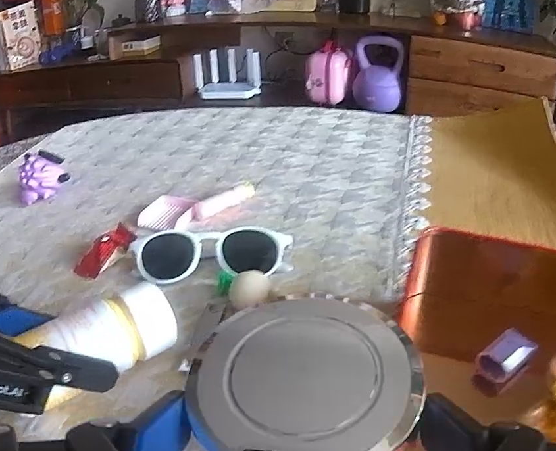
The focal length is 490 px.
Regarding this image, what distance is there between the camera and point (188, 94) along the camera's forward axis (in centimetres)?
188.1

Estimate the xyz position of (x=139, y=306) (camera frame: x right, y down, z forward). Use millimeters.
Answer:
(-79, 45, 270)

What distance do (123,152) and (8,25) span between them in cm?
199.3

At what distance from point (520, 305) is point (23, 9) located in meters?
2.498

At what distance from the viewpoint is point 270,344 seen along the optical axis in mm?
134

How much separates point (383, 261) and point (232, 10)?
1.738 metres

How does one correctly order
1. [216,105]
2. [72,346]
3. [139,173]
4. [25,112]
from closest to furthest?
1. [72,346]
2. [139,173]
3. [216,105]
4. [25,112]

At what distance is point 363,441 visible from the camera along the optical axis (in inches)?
4.27

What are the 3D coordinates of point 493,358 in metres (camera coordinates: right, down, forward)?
(0.121, 0.073, 0.250)

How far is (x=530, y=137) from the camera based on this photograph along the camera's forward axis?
0.523 m

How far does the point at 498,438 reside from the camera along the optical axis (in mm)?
85

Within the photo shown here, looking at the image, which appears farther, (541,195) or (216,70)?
(216,70)

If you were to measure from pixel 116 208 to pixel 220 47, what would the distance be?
1.548 metres

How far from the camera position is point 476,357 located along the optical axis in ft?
0.906

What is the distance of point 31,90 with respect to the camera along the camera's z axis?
6.757 feet

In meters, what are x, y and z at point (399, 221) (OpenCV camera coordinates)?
(0.106, -0.005, 0.422)

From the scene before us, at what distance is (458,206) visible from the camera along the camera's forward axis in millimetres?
444

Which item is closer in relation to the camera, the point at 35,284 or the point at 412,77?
the point at 35,284

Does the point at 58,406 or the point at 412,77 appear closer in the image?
the point at 58,406

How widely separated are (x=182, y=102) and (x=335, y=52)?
62.2cm

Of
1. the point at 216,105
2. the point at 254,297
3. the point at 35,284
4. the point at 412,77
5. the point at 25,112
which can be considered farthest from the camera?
the point at 25,112

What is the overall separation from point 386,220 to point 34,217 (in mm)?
350

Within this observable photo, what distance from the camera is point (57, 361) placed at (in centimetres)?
20.3
